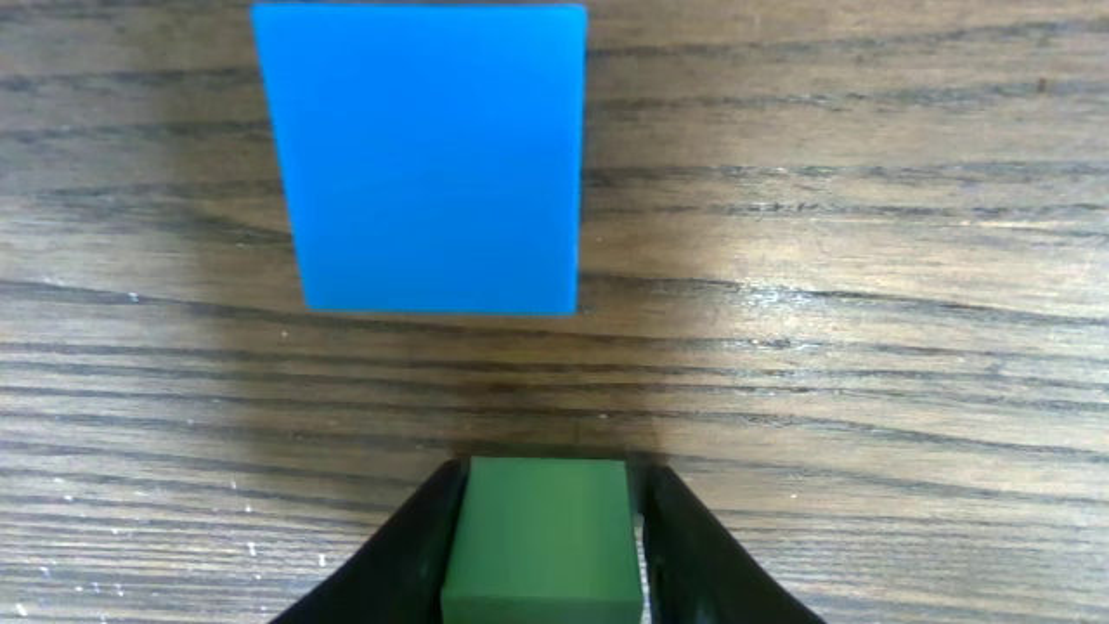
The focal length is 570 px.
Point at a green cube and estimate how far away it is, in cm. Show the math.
Location: (544, 562)
Edges: (454, 540), (633, 540)
Apparent span = 633 − 454 = 179 px
Real span ≈ 2.4 cm
Depth = focal length × real span / apparent span = 570 × 2.4 / 179 = 7.6 cm
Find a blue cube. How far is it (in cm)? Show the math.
Location: (425, 96)
Edges: (280, 158), (580, 160)
Apparent span = √((580 − 280)² + (160 − 158)²) = 300 px
Real span ≈ 2.5 cm
Depth = focal length × real span / apparent span = 570 × 2.5 / 300 = 4.8 cm
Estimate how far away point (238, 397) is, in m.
0.09
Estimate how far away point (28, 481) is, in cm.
9.9
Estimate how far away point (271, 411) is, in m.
0.09
